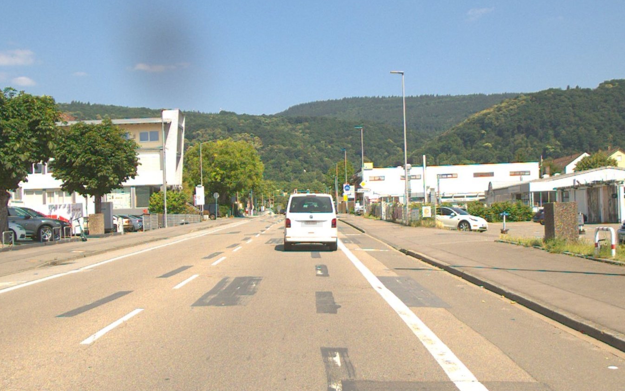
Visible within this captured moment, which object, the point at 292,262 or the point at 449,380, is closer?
the point at 449,380

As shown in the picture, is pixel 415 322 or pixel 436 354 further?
pixel 415 322

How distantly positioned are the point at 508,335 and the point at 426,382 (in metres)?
2.79

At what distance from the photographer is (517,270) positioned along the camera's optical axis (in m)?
16.0

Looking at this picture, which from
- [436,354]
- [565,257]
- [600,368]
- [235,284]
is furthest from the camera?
[565,257]

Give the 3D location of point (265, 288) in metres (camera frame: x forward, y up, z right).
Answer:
(14.32, -1.70, -0.90)

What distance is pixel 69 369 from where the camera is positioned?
723 centimetres

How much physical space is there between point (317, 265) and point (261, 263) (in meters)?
1.83

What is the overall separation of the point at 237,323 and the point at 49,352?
259 cm

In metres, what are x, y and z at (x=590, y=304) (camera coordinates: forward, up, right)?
(10.60, -1.47, 3.92)

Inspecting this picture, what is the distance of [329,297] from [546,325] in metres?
4.20

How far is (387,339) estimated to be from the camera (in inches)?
340

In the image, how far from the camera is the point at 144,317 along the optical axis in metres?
10.7

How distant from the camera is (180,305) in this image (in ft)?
39.1

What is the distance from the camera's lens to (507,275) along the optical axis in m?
15.1

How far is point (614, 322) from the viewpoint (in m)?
9.14

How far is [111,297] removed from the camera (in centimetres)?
1354

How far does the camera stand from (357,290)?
1417cm

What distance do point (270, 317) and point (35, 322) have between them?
340cm

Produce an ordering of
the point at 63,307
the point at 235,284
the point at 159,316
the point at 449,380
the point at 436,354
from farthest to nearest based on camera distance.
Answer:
the point at 235,284, the point at 63,307, the point at 159,316, the point at 436,354, the point at 449,380

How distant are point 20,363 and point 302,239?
58.9ft

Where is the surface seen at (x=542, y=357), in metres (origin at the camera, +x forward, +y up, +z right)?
(7.76, -1.59, 2.38)

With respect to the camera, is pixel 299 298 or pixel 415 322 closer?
pixel 415 322
